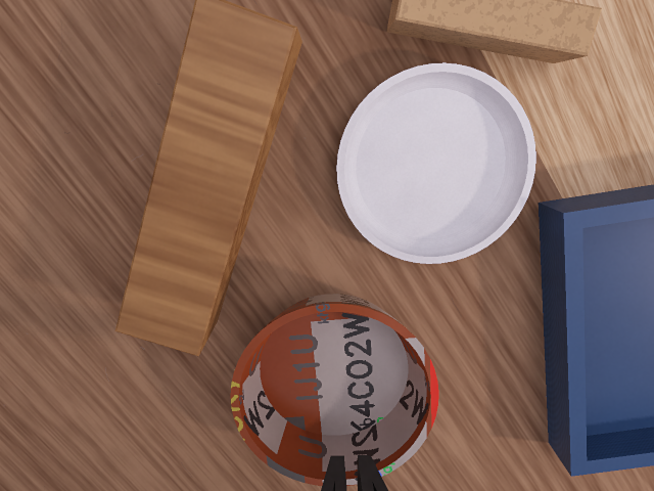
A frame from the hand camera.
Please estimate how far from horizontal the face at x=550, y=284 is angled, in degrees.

90°

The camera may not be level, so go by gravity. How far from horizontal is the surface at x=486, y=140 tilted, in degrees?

0°

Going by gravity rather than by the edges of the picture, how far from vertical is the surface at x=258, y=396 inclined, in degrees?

15°

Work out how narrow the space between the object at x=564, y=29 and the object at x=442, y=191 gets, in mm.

8mm

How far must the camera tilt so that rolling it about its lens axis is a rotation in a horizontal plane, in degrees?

15°

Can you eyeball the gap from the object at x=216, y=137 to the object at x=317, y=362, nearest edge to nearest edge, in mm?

15mm

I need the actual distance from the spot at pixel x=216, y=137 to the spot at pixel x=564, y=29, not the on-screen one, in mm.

124mm

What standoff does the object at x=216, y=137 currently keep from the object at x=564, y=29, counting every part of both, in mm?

33mm

